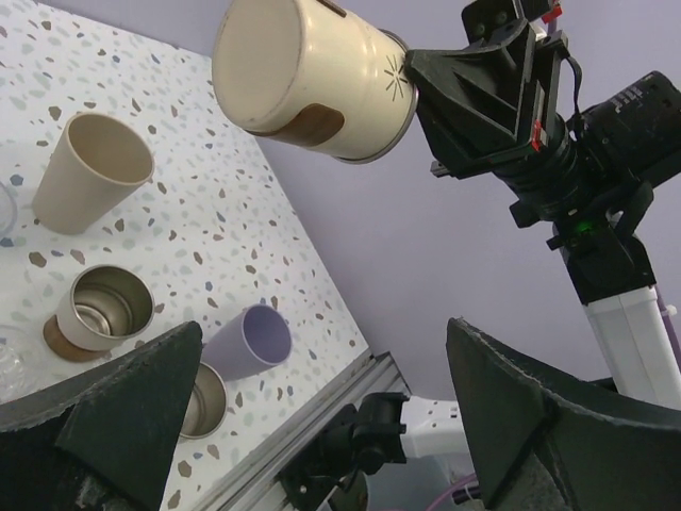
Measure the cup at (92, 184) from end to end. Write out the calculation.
Real span ≈ 13.8 cm
Edge pixels: (70, 233), (121, 122)
Apparent span = √((121 - 70)² + (233 - 122)²) = 122 px
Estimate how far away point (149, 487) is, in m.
0.109
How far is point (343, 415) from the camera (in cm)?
66.3
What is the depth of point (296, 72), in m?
0.169
